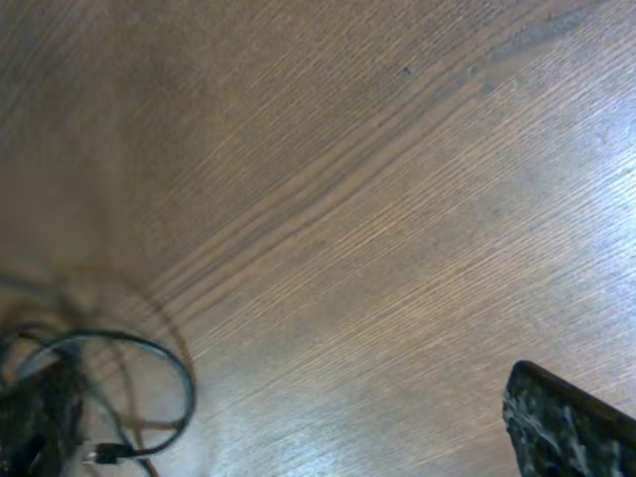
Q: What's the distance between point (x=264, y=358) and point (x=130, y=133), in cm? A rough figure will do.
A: 17 cm
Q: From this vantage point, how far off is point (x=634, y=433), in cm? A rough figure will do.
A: 7 cm
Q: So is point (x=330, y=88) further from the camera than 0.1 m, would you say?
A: yes
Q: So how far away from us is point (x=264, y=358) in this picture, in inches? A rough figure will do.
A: 11 in
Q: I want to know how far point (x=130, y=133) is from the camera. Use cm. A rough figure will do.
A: 25 cm
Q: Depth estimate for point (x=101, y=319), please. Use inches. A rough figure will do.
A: 12 in
